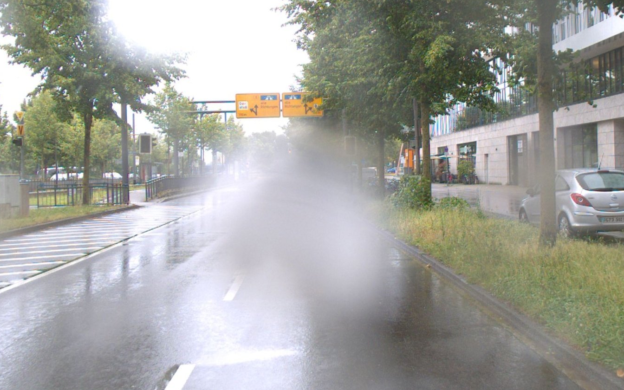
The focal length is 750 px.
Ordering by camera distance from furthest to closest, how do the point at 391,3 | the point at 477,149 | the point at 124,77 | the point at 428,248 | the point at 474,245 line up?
the point at 477,149
the point at 124,77
the point at 391,3
the point at 428,248
the point at 474,245

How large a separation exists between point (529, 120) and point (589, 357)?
47883 millimetres

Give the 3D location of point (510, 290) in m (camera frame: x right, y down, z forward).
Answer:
(2.24, 1.03, 8.41)

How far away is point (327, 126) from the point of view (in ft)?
203

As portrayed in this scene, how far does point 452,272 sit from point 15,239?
38.8 feet

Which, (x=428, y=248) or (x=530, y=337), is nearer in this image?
(x=530, y=337)

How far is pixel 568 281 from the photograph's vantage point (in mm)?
8145

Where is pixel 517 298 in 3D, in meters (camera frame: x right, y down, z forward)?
(2.20, 1.06, 7.95)

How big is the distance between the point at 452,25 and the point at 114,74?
45.7 feet

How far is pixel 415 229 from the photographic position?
1631 centimetres

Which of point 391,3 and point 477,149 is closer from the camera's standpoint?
point 391,3

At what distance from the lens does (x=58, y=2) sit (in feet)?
62.5

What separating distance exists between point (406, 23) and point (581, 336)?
1526 centimetres

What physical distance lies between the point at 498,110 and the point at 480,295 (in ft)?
37.7

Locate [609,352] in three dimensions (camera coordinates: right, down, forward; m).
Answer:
(2.22, 1.12, 5.53)

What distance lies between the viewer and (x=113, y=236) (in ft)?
62.8

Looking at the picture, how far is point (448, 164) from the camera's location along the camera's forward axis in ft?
252

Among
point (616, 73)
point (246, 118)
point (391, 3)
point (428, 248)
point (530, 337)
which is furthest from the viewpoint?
point (246, 118)

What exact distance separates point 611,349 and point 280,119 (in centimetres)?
5262

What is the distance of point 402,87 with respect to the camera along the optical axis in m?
23.2

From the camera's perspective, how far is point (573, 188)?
579 inches

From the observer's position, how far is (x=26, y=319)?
2758 centimetres

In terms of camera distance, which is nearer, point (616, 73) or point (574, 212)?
point (574, 212)
